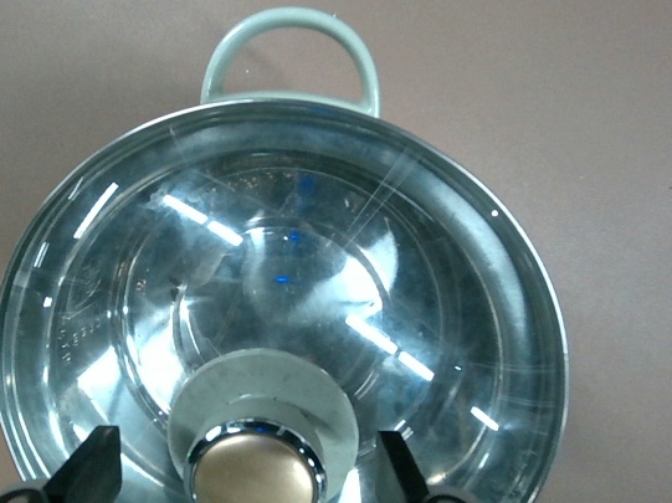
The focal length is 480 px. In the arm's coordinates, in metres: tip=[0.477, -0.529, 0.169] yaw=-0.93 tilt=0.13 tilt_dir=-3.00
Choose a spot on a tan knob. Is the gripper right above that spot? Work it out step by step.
Tan knob: at (254, 481)
Where the gripper would land: (248, 459)
Error right in the image: about 0.004 m
Error up in the image: about 0.002 m
Image right, in the arm's axes = (cos(yaw), sin(yaw)) = (cos(-0.93), sin(-0.93)) = (0.598, -0.802)
Image up, in the arm's axes = (-sin(yaw), cos(yaw)) = (0.802, 0.598)
Move = error right * image right + error up * image up = 0.004 * (0.598, -0.802) + 0.002 * (0.802, 0.598) = (0.004, -0.002) m
Goal = tip + move = (0.477, -0.529) + (0.004, -0.002) = (0.481, -0.531) m
Length of the move = sqrt(0.004^2 + (-0.002)^2) = 0.004 m
Lined up (within 0.02 m)? 0.004 < 0.02, so yes
